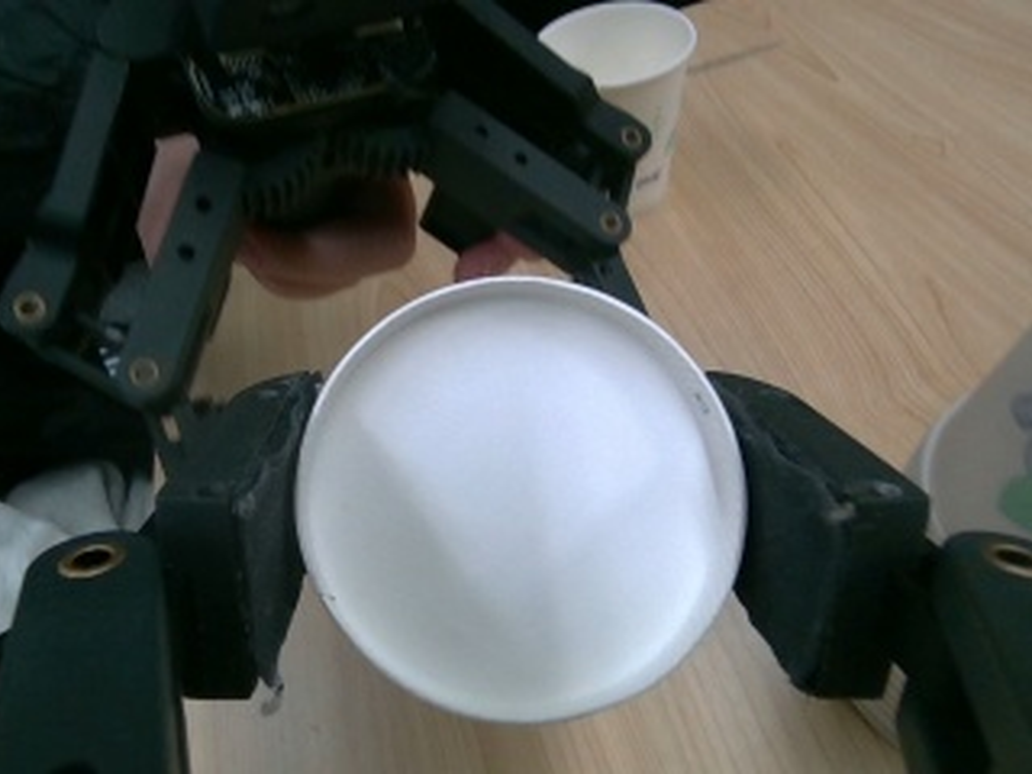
Q: I'd like to know the width of the cup at (520, 482).
A: approx. 2.0 in
Q: Quick one: depth of the cup at (520, 482)?
A: approx. 3.2 in
